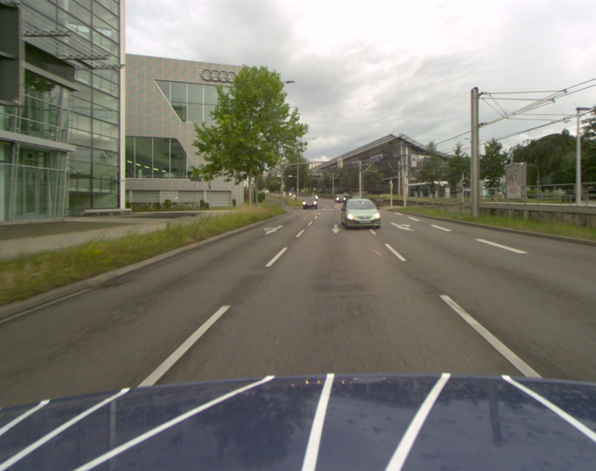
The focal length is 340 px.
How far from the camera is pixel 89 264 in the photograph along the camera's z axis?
8.04 metres

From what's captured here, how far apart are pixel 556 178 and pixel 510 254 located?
143ft

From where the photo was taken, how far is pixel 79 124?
28.9m

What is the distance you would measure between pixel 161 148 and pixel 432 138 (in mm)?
61865

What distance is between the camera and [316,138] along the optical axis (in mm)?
57082

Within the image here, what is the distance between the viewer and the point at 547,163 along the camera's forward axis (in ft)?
144

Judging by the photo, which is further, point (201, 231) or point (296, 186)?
point (296, 186)

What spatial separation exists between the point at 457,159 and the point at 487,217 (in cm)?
5377

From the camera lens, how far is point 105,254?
29.5ft

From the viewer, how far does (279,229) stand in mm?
18696

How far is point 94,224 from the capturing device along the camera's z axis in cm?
1915

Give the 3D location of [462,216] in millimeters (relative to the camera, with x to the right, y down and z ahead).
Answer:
(9948, -1123, 19545)

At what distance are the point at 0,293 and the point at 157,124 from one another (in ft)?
178

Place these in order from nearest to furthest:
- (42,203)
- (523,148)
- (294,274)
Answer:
(294,274), (42,203), (523,148)

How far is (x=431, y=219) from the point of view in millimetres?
21337

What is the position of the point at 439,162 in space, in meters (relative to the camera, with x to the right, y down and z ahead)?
(31.70, -16.17, 72.10)

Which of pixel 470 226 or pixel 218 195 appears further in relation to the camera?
pixel 218 195

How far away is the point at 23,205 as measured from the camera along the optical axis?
773 inches

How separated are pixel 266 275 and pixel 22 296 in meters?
4.20

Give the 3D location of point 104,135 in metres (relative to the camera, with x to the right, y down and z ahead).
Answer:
(-15.89, -8.43, 29.55)

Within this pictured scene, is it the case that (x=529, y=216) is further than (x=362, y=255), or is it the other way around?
(x=529, y=216)

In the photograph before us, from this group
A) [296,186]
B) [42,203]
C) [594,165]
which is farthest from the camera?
[296,186]

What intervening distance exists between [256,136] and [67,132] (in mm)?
10578
